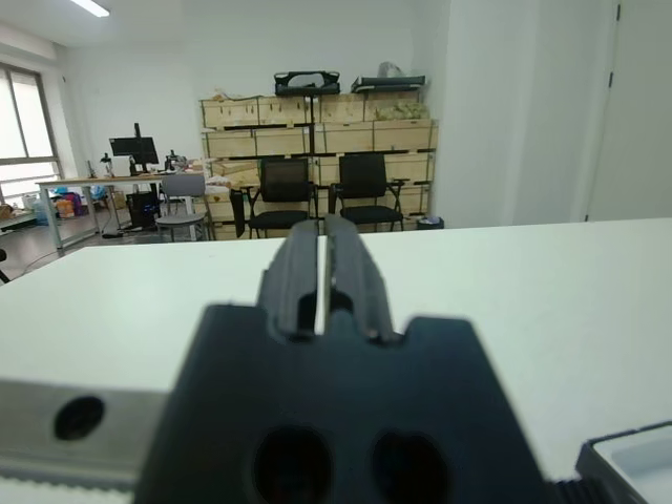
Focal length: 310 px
Which of the surface at (497, 180) or the box at (630, 466) is the shorter distance from the camera? Tell me briefly.
Closer: the box at (630, 466)
Which sits further from the lens, the surface at (482, 50) or the surface at (183, 89)? Tell me briefly.
The surface at (183, 89), it's more distant.
For my depth test, please say which of the surface at (469, 82) and the surface at (177, 87) is the farther object. Tell me briefly.
I think the surface at (177, 87).
Need depth of the surface at (592, 25) from the camera. Use meters. A rough figure will do. Tell me briefly.
2.2 m from the camera.
What is the Euclidean distance between the surface at (497, 180) and the box at (630, 466) (meters)? A rough figure will do. Tell me briefly.
3.0 m
Give the depth of the surface at (487, 41) relative to the camera. Use meters. A rough figure will do. Tell me briefly.
I'd say 2.4 m.
